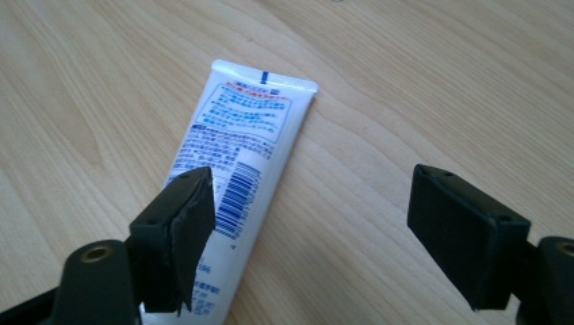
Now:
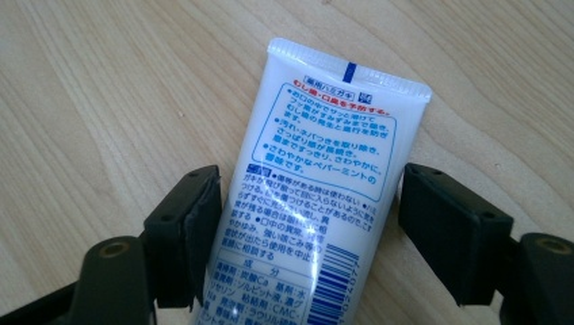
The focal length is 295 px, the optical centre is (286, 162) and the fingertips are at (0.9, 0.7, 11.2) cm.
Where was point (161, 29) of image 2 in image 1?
[141, 61]
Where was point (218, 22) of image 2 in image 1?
[179, 55]
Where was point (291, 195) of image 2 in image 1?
[217, 138]
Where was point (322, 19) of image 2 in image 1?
[247, 50]
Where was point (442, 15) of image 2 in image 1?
[324, 44]
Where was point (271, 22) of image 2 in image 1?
[213, 53]
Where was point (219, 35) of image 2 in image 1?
[179, 63]
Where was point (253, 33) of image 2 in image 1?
[202, 60]
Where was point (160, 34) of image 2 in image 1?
[140, 64]
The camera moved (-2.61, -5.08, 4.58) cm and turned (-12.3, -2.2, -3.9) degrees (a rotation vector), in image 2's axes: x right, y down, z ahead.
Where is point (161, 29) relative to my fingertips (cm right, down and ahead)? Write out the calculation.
In image 1: (141, 61)
Lens distortion: small
Without the rotation = (141, 61) rotated by (12.3, 2.2, 3.9) degrees = (150, -24)
Parallax in y = -24 − 29 = -53 px
Pixels from centre = -24 − 162 = -186 px
Depth = (focal length × move down − pixels from centre × move ahead) / parallax = (295 × (-5.08) − (-186) × 4.58) / (-53) = (-1498.6 − (-851.88)) / (-53) = -646.72 / (-53) = 12.2 cm
Right of the camera = (x − centre x) × depth / focal length = (161 − 286) × 12.2 / 295 = -5.2 cm
Down from the camera = (y − centre y) × depth / focal length = (29 − 162) × 12.2 / 295 = -5.5 cm
From the fingertips = (right, down, depth) − fingertips = (-5.2, -5.5, 12.2) − (0.9, 0.7, 11.2) = (-6.1, -6.2, 1.0) cm
Between the fingers? no
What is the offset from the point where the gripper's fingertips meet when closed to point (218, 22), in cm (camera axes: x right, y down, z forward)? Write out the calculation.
In image 1: (179, 55)
Lens distortion: small
Without the rotation = (179, 55) rotated by (12.3, 2.2, 3.9) degrees = (191, -30)
Parallax in y = -30 − 22 = -52 px
Pixels from centre = -30 − 162 = -192 px
Depth = (focal length × move down − pixels from centre × move ahead) / parallax = (295 × (-5.08) − (-192) × 4.58) / (-52) = (-1498.6 − (-879.36)) / (-52) = -619.24 / (-52) = 11.9 cm
Right of the camera = (x − centre x) × depth / focal length = (218 − 286) × 11.9 / 295 = -2.7 cm
Down from the camera = (y − centre y) × depth / focal length = (22 − 162) × 11.9 / 295 = -5.6 cm
From the fingertips = (right, down, depth) − fingertips = (-2.7, -5.6, 11.9) − (0.9, 0.7, 11.2) = (-3.6, -6.3, 0.7) cm
Between the fingers? no
